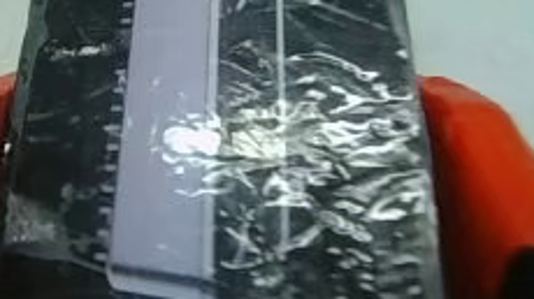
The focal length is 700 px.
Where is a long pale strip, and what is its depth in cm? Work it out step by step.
Pixel: (170, 17)
Endpoints: (131, 44), (219, 47)
Size in the image = √((219 − 131)² + (47 − 44)²) = 88 px
True size ≈ 1.4 cm
Depth = focal length × true size / size in the image = 700 × 1.4 / 88 = 11.1 cm
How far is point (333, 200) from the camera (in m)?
0.10
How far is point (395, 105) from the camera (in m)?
0.10
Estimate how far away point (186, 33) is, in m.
0.11
